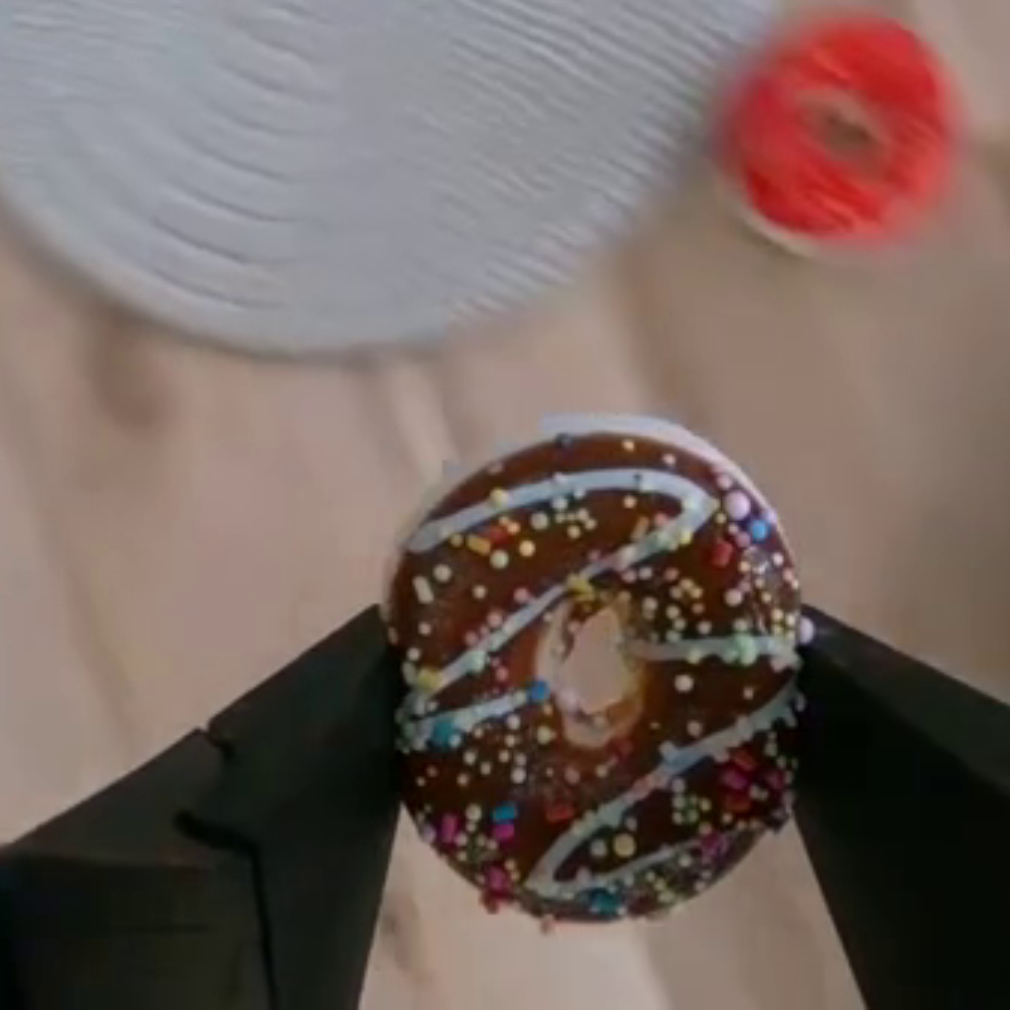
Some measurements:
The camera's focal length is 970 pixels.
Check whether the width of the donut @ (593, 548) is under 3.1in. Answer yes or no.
yes

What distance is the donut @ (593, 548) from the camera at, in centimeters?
9cm

